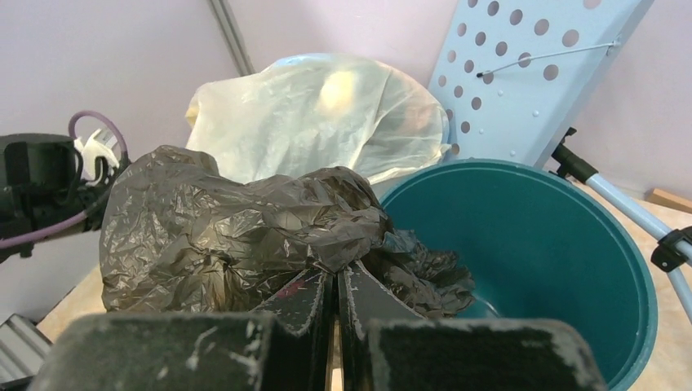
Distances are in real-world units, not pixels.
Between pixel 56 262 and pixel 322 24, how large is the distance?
0.73m

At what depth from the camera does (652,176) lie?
2.032 feet

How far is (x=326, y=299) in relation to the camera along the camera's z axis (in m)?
0.09

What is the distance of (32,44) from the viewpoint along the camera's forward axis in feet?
1.82

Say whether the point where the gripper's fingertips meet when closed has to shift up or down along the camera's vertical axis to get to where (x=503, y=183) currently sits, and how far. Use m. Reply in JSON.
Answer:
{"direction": "up", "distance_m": 0.036}

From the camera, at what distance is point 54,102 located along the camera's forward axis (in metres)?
0.60

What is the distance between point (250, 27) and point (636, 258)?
0.86 m

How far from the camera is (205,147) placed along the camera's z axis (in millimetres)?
548

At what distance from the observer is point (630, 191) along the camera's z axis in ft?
2.14

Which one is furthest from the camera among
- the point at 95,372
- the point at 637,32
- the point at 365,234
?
the point at 637,32

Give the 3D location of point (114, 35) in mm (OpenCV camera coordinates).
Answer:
(-434, -305, 653)

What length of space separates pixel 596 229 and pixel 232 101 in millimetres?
530

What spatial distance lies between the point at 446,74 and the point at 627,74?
266mm

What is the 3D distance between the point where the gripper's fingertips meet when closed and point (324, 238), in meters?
0.03

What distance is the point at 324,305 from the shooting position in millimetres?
88

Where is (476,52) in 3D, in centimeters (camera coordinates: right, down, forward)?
(20.2, -22.7, 54.7)

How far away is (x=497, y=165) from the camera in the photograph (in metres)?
0.38

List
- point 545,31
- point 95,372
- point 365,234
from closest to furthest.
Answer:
point 95,372 → point 365,234 → point 545,31

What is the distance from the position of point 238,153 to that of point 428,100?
1.014ft

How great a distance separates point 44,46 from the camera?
1.864 feet

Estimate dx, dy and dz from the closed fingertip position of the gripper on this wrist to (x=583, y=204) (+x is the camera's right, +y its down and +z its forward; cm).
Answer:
(23.3, -1.4, 18.9)

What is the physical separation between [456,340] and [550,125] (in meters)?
0.52

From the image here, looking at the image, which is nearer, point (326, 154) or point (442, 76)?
point (326, 154)

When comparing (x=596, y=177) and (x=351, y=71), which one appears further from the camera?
(x=351, y=71)

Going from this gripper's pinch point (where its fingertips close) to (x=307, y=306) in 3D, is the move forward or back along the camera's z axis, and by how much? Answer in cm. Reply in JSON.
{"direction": "back", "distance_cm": 7.0}

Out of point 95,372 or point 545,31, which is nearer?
point 95,372

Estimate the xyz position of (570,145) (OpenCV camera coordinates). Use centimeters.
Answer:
(41.9, -9.8, 65.5)
